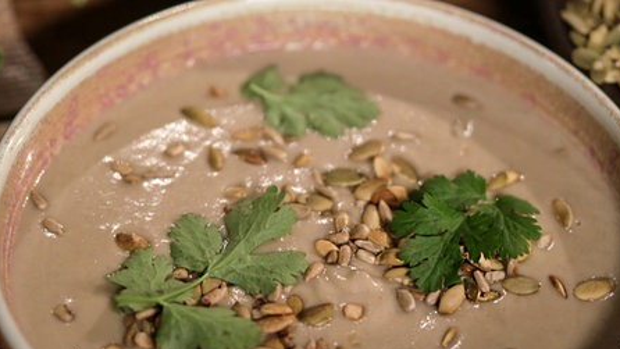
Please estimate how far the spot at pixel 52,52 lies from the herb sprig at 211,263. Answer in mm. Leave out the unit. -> 134
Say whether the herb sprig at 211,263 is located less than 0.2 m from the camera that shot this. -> No
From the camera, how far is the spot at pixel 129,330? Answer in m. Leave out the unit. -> 0.406
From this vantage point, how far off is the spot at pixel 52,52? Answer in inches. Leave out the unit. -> 20.5
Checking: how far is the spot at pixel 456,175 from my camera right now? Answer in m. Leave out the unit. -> 0.450
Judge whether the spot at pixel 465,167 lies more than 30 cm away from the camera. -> Yes
